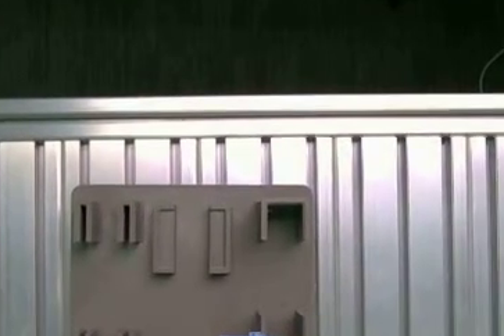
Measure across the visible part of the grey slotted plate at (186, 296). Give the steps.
True size ≈ 21.0 cm
Opposite edges: (69, 314), (315, 312)
Size in pixels = √((315 − 69)² + (314 − 312)²) = 246 px
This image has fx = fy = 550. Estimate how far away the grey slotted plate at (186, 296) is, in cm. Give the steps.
Depth = focal length × true size / size in pixels = 550 × 21.0 / 246 = 47.0 cm
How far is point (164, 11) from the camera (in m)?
1.296
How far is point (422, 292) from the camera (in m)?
0.482
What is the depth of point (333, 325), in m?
0.481
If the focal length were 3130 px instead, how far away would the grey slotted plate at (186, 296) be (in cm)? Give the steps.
Depth = focal length × true size / size in pixels = 3130 × 21.0 / 246 = 267.2 cm
